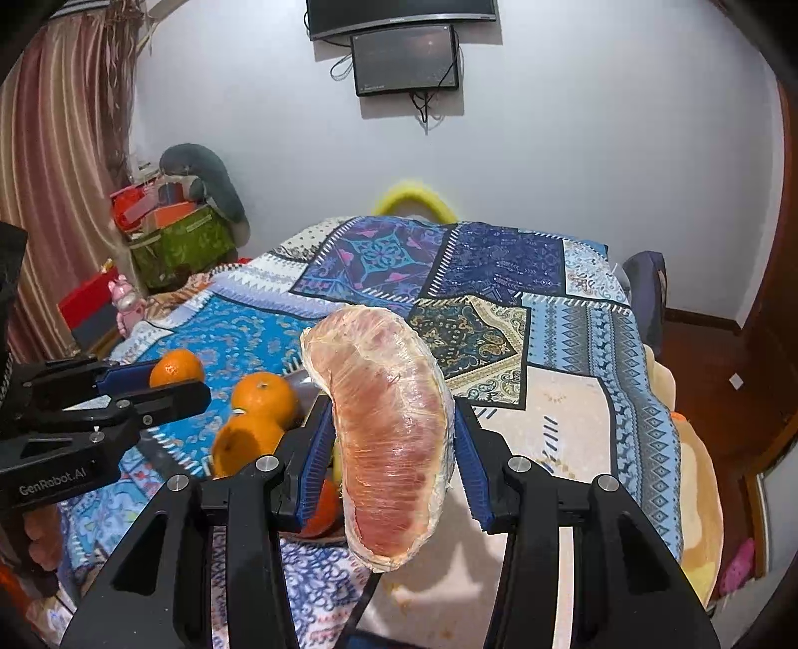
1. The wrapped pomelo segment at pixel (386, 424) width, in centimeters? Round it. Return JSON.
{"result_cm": 4}
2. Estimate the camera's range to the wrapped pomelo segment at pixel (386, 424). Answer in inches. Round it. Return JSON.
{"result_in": 4}
